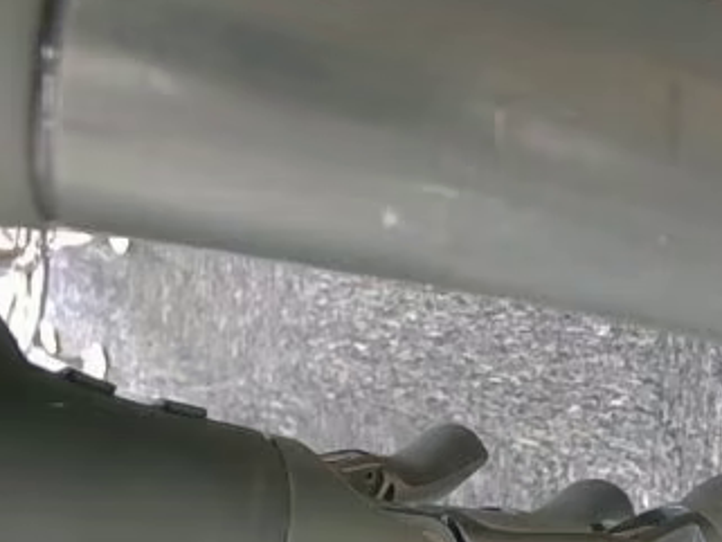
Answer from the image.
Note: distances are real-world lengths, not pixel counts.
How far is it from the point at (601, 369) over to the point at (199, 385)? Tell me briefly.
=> Straight line: 67.1cm.
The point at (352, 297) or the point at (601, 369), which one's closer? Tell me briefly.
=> Looks like the point at (601, 369).
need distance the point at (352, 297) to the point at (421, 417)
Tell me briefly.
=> approx 16.4cm
